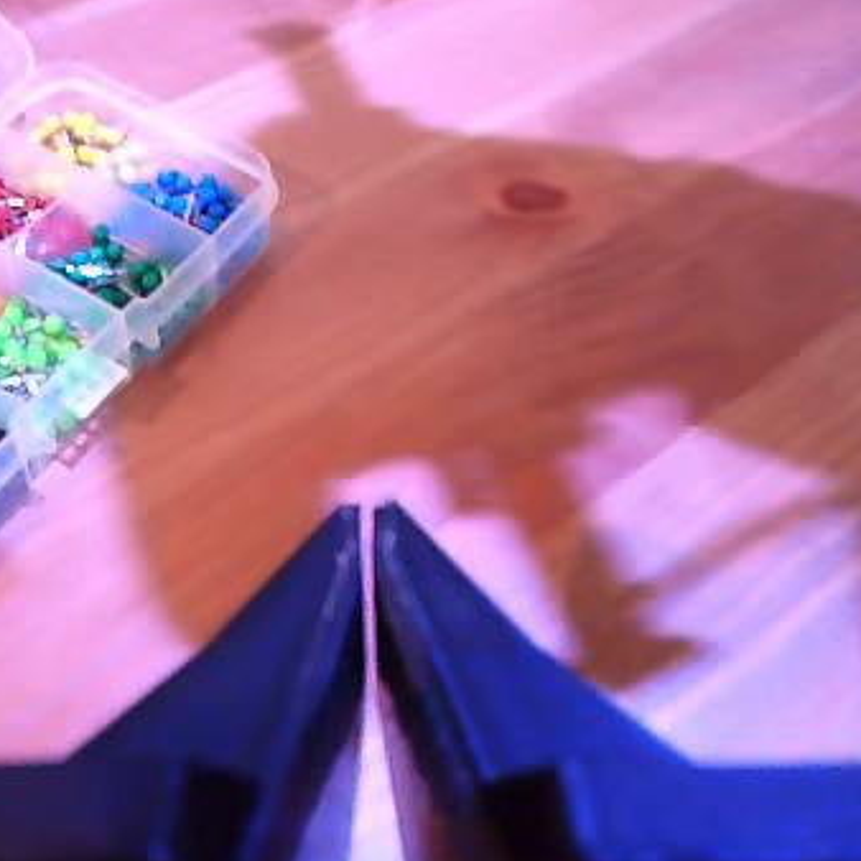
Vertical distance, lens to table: 18.5 centimeters.
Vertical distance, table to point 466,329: 0.0 centimeters.
